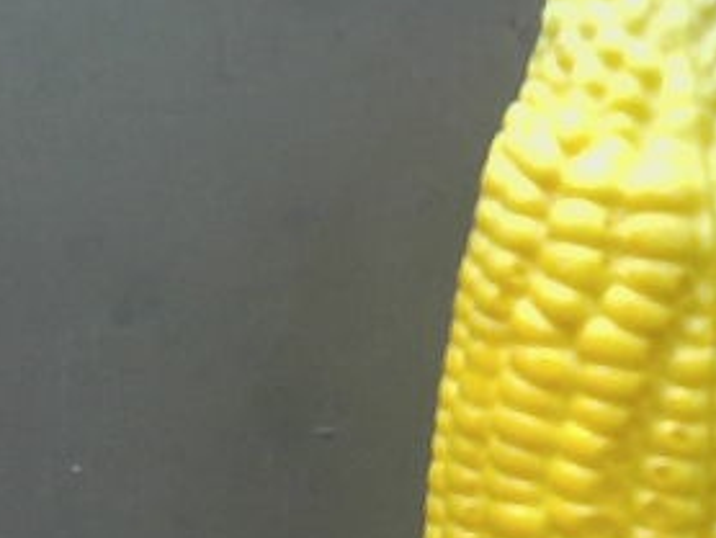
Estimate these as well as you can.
the spot at (112, 289) compared to the spot at (611, 3), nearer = the spot at (611, 3)
farther from viewpoint the spot at (706, 258) vs the spot at (271, 186) = the spot at (271, 186)
the spot at (112, 289) ↔ the spot at (706, 258) distance = 9.1 centimetres
estimated 3D distance, the spot at (516, 207) to the spot at (583, 245) = 0.9 centimetres
farther of the spot at (583, 245) and the spot at (114, 317) = the spot at (114, 317)
measured depth of the spot at (516, 207) = 12.9 centimetres
d(the spot at (611, 3), the spot at (114, 317)) = 8.9 centimetres
